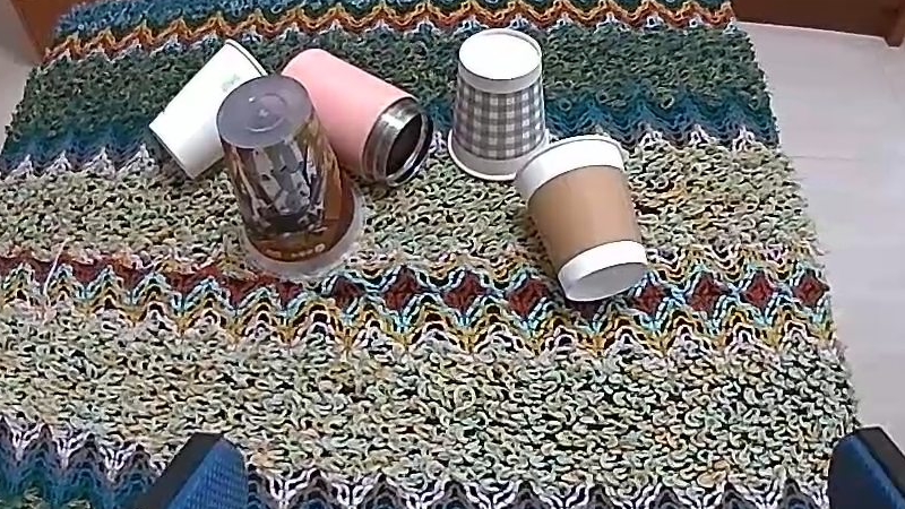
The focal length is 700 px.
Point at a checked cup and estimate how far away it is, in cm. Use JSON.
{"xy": [496, 103], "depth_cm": 42.9}
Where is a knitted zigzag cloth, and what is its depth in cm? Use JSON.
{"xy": [406, 455], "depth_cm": 37.4}
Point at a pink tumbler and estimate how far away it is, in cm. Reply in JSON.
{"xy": [361, 112], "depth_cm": 43.0}
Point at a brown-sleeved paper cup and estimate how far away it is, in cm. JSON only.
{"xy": [584, 216], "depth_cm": 39.9}
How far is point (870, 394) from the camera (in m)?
1.12
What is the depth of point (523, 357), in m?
0.41
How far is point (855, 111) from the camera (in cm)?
148.2
